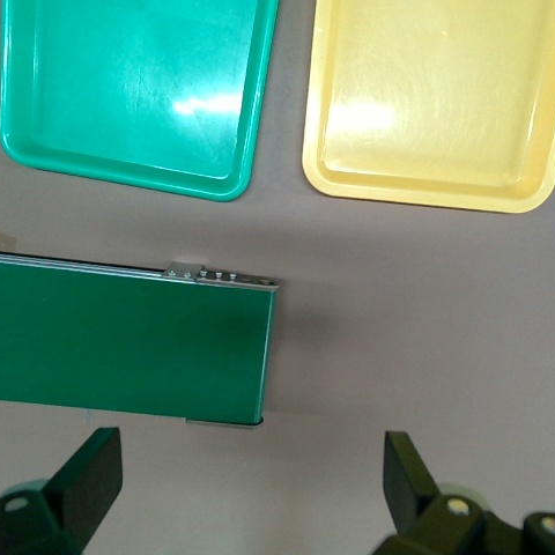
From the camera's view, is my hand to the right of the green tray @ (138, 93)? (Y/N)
Y.
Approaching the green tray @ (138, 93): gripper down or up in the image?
Up.
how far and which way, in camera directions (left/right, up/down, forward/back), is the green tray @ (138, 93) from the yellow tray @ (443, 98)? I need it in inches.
12.4 inches left, 0.2 inches up and 0.2 inches back.
